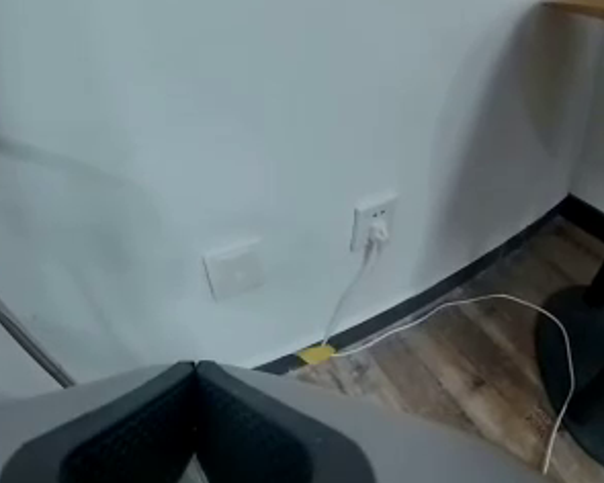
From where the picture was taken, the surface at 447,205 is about 25.9 in away.
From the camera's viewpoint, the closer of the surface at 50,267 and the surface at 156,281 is the surface at 50,267.
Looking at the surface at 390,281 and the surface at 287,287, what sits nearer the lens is the surface at 287,287.
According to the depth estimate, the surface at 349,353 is 29.8 in from the camera.
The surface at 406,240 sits 25.3 in from the camera.
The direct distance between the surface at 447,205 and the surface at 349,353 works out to 15.7 in.
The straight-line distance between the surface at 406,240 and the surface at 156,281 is 19.0 in.
